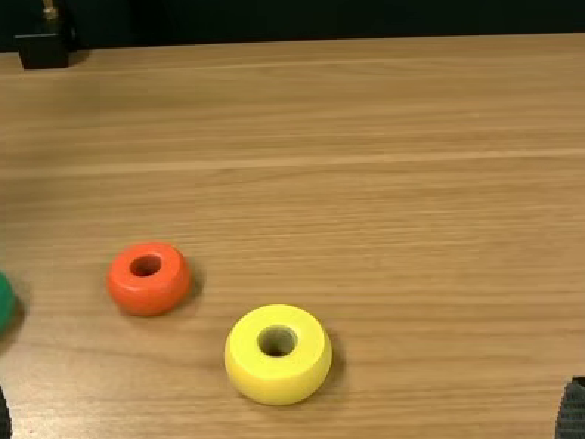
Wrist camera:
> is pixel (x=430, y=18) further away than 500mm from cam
yes
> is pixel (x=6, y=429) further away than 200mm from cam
no
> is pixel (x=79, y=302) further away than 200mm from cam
yes
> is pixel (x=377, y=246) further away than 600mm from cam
no
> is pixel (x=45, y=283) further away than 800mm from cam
no
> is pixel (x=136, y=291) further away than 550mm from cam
no
